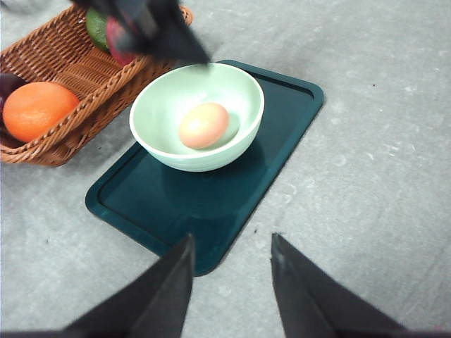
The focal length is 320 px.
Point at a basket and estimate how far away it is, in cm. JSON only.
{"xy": [58, 53], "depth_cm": 45.4}
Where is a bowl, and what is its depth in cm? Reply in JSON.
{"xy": [163, 102], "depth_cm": 35.1}
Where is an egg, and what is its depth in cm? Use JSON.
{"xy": [204, 123], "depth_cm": 33.7}
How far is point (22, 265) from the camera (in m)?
0.303
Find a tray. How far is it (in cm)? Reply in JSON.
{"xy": [157, 203], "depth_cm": 32.2}
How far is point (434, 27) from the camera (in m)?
0.443
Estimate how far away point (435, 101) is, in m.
0.365
